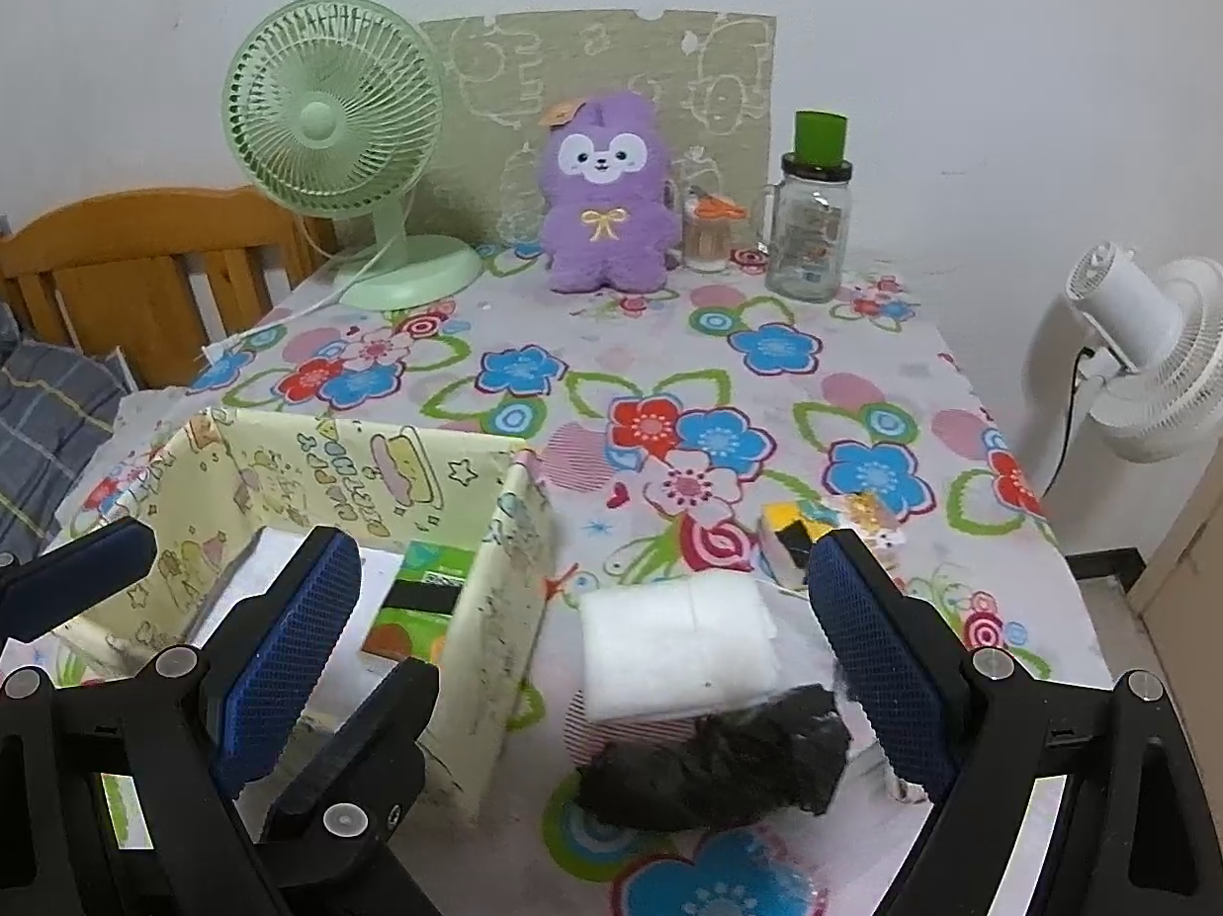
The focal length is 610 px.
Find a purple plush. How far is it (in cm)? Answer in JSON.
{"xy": [612, 224], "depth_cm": 58.2}
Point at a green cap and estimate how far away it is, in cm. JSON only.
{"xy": [821, 130], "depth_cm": 50.2}
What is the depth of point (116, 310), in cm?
83.9
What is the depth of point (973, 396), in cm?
43.7
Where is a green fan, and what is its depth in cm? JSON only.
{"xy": [331, 90], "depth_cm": 44.8}
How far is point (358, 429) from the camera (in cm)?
27.8
